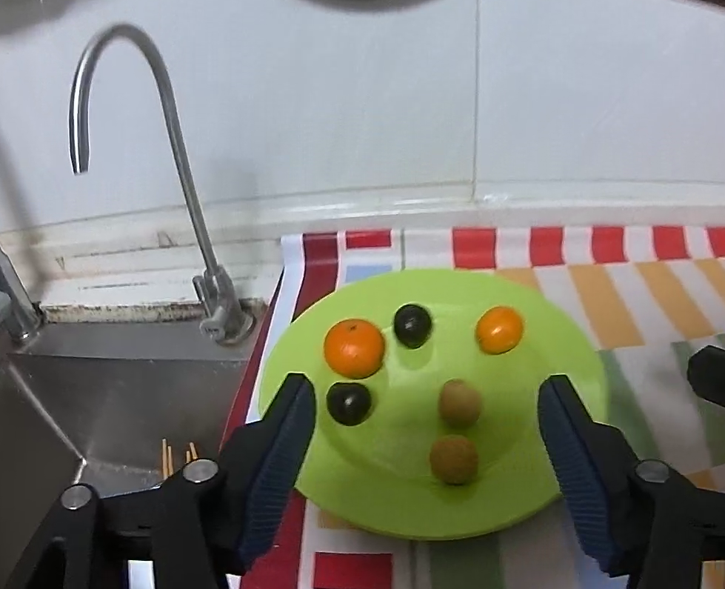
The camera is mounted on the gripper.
How far is the round lime-green plate at pixel [529, 476] to pixel [486, 153]? In inches, please. Number only.
10.8
What distance is the round lime-green plate at pixel [529, 476] from the camera at? In inches, please. Number only.
8.8
Between pixel [89, 41] and pixel [537, 513], what's the distance? In inches, please. Number only.
19.9
For this image, determine the depth of pixel [537, 513]. In inches, please. Number only.
8.5
how far pixel [515, 30] from pixel [535, 427]
In inches, please. Number only.
11.8
Depth-wise, which is further back, pixel [89, 41] or pixel [535, 427]?
pixel [89, 41]
dist pixel [85, 388] to pixel [426, 162]? In inches, please. Number only.
15.1
What depth does the camera see pixel [486, 153] at? In inches, please. Number only.
14.9
